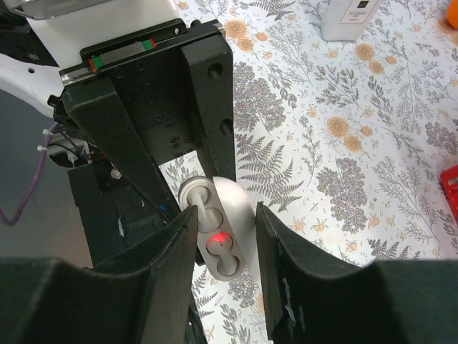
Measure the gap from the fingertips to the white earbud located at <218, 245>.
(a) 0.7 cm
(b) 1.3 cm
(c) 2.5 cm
c

